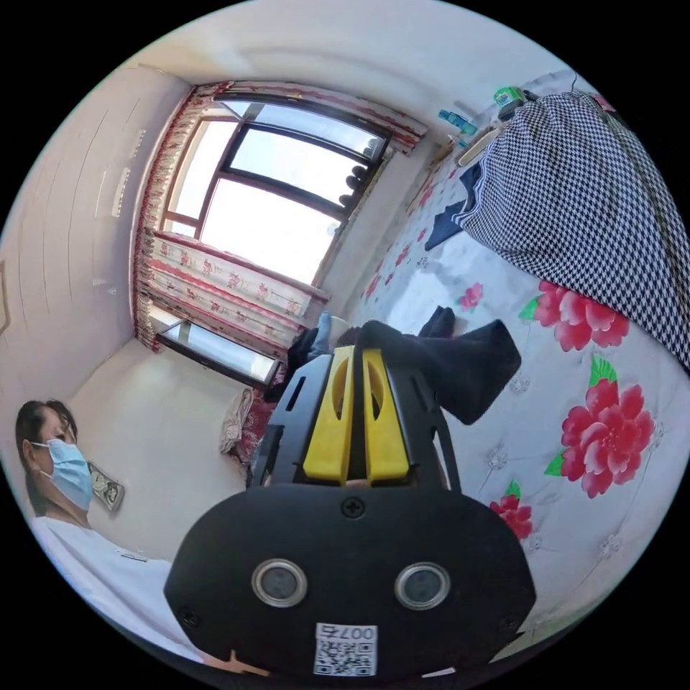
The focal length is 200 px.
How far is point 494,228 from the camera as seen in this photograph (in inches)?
13.81

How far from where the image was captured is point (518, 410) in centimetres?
23.2

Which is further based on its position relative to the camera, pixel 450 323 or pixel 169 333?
pixel 169 333

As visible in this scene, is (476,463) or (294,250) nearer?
(476,463)

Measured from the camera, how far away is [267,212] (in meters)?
1.51

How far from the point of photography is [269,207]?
4.892ft

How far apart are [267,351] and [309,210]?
142.2 cm

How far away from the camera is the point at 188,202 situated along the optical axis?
1.37 m

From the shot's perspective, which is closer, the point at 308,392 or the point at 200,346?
the point at 308,392

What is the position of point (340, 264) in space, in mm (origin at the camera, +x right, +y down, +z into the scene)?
(-29, -712, 1598)

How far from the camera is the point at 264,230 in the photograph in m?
1.59

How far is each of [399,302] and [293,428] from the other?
33.20 inches

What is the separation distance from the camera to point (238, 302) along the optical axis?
1742 millimetres

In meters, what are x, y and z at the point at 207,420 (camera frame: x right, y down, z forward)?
(-1.419, 0.730, 1.750)

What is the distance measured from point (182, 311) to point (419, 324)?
90.52 inches

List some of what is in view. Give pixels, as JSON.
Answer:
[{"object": "black-and-white houndstooth cloth", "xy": [583, 195]}, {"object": "window", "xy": [287, 215]}, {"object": "black pants", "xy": [459, 363]}, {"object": "flowered bedspread", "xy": [617, 489]}, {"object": "dark striped garment", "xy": [453, 212]}]

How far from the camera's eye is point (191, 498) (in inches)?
43.54

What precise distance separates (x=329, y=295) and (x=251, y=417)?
1276 millimetres
